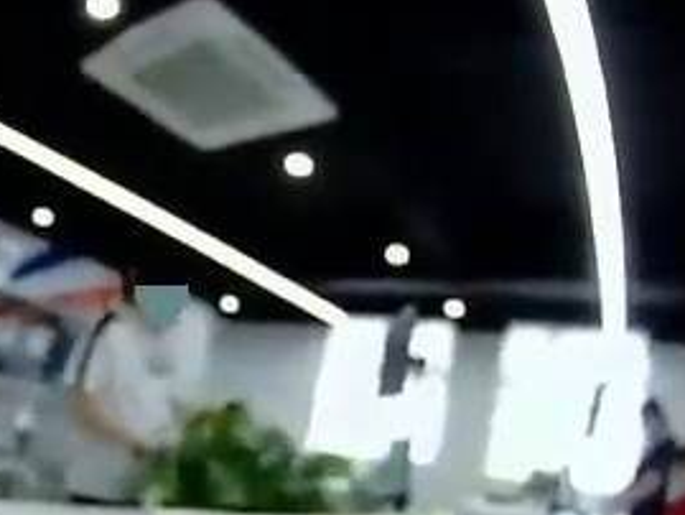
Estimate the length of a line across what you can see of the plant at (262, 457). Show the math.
Physical size: about 26.9 cm
Edge pixels: (167, 453), (348, 461)
Apparent size = sqrt((348 - 167)^2 + (461 - 453)^2) = 181 px
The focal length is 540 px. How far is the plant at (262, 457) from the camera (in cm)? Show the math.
Depth = focal length * physical size / apparent size = 540 * 26.9 / 181 = 80.3 cm
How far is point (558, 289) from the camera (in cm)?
444.6
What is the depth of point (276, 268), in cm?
553.5
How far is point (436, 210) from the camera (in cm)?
368.5
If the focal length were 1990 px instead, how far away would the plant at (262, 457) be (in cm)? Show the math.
Depth = focal length * physical size / apparent size = 1990 * 26.9 / 181 = 295.8 cm
